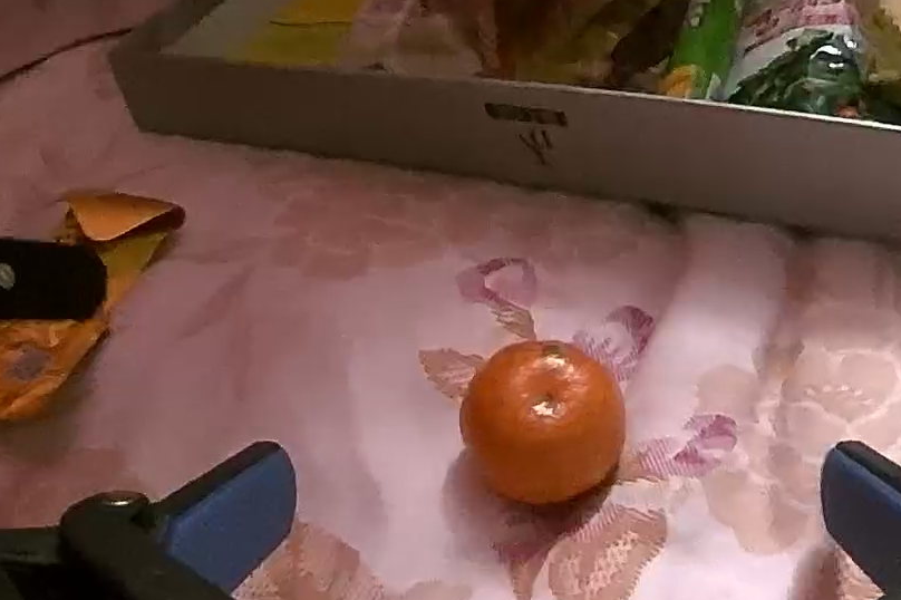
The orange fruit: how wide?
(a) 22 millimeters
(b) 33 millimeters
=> b
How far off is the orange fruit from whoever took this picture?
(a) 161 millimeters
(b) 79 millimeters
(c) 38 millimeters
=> a
